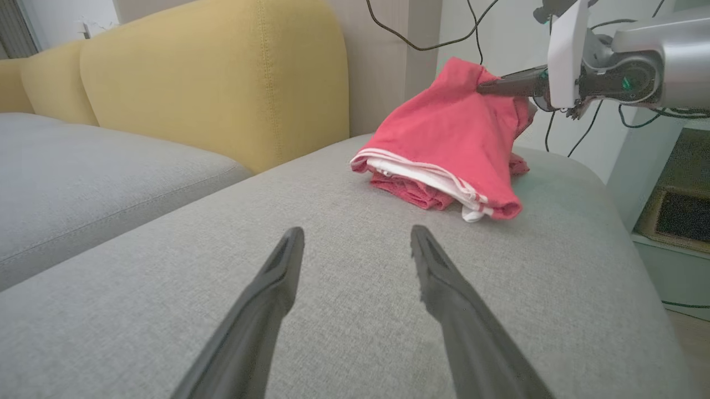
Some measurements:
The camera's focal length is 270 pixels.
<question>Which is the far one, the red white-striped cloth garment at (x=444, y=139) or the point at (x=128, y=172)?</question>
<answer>the point at (x=128, y=172)</answer>
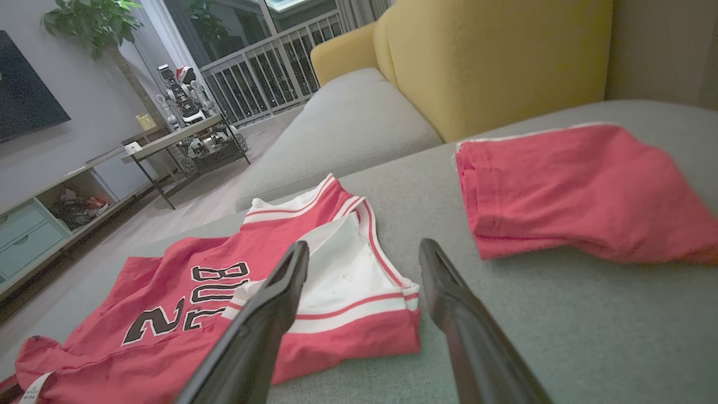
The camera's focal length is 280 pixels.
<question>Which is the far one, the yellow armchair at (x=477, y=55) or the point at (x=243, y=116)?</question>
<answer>the point at (x=243, y=116)</answer>
